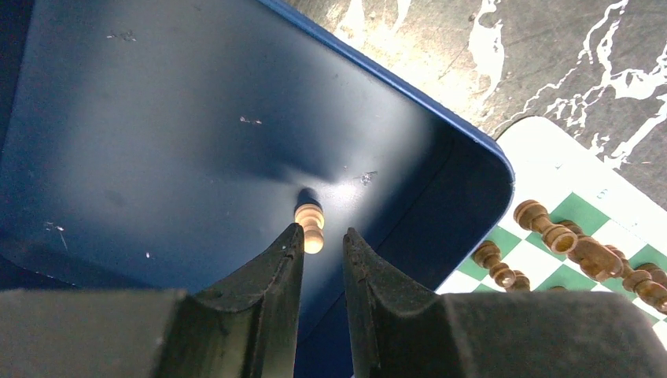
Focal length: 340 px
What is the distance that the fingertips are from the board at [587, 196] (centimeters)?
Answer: 15.5cm
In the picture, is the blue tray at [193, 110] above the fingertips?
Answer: yes
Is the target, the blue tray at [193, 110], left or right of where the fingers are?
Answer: left
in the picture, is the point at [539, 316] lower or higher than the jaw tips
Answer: lower
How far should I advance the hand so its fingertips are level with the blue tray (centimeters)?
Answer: 4.3cm
